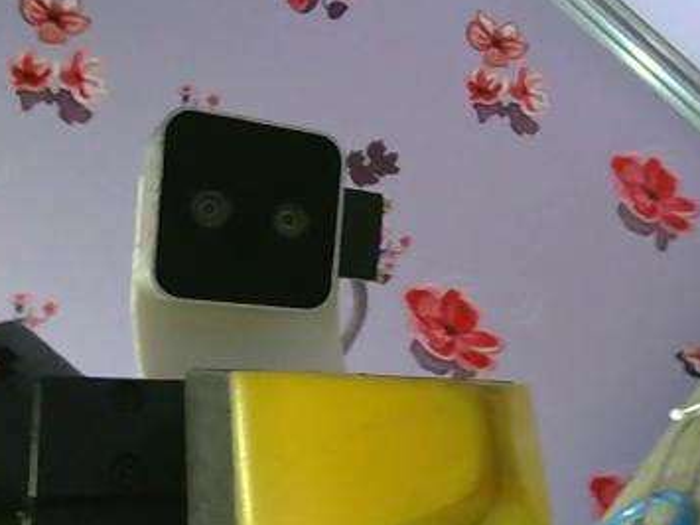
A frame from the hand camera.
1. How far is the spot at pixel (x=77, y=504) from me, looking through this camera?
It's roughly 14 cm from the lens.
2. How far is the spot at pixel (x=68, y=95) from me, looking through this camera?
It's roughly 82 cm from the lens.
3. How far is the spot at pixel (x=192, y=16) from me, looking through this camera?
It's roughly 84 cm from the lens.
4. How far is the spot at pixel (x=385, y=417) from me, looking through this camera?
It's roughly 9 cm from the lens.
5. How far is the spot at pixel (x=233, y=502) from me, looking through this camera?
It's roughly 10 cm from the lens.
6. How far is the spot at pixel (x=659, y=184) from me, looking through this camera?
It's roughly 84 cm from the lens.
